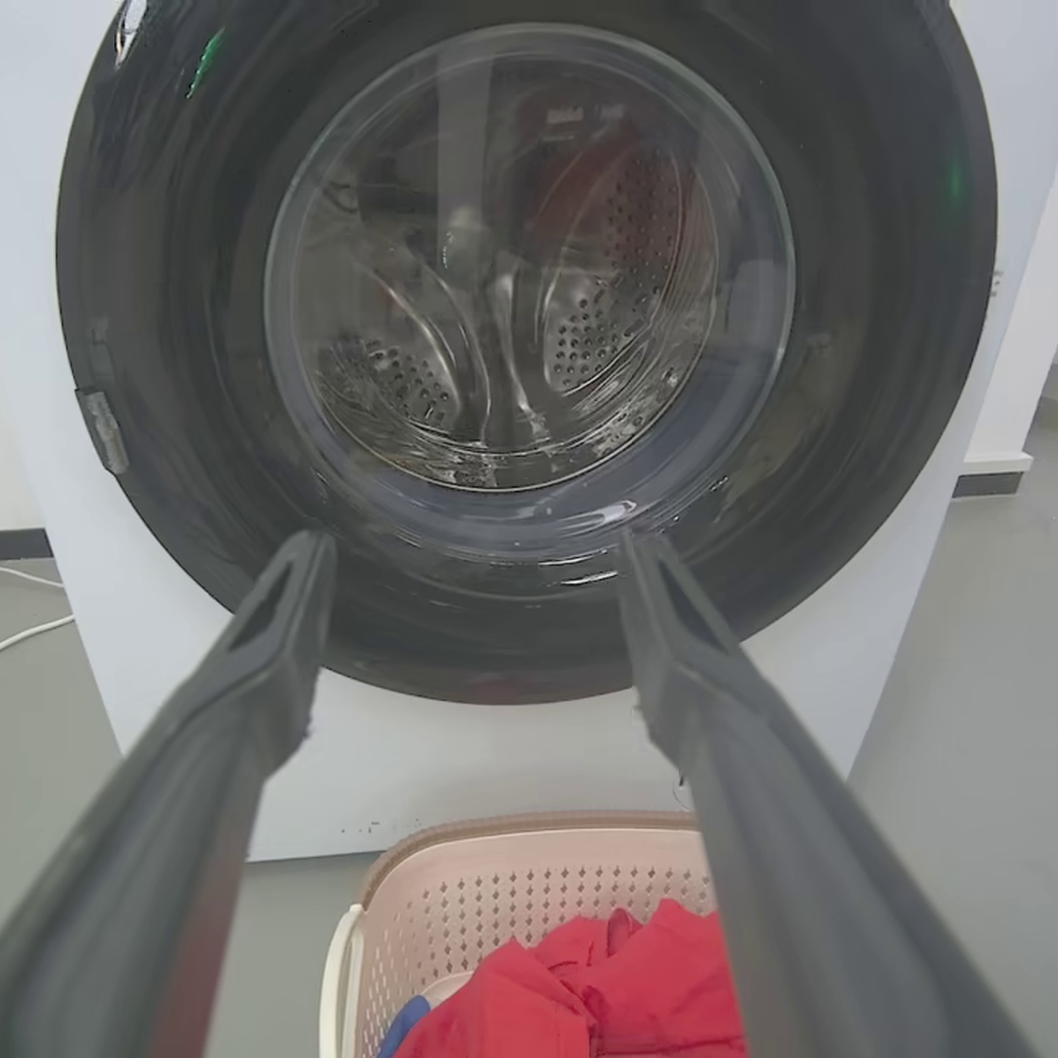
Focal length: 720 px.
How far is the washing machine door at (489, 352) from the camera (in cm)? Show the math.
Physical size ≈ 48.8 cm
Opposite edges: (68, 352), (972, 352)
Apparent size = 972 - 68 = 904 px
Depth = focal length × physical size / apparent size = 720 × 48.8 / 904 = 38.9 cm
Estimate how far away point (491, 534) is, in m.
0.495
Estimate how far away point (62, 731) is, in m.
0.796
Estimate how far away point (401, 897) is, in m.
0.497
